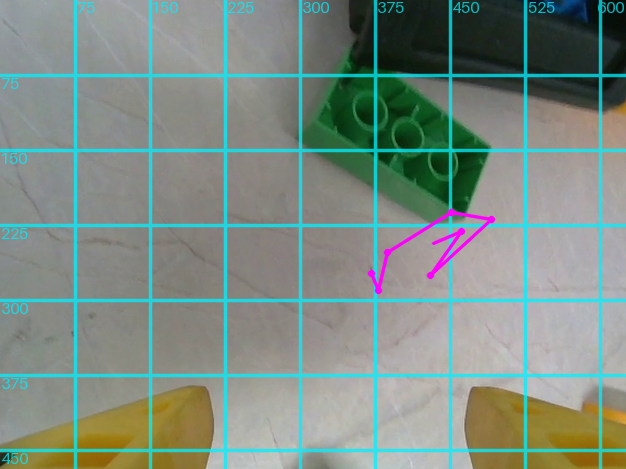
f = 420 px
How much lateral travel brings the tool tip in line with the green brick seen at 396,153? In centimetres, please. 2.0 right
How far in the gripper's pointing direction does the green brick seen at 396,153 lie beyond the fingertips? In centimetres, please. 7.5
